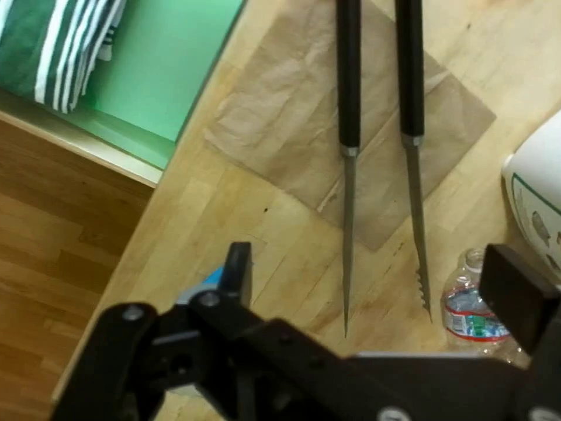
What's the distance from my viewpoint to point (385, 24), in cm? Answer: 34
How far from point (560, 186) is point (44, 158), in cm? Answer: 137
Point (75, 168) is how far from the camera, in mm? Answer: 1346
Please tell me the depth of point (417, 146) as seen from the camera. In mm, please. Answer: 390
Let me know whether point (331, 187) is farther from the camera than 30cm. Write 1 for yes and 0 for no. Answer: 1
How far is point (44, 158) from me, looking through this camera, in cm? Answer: 132
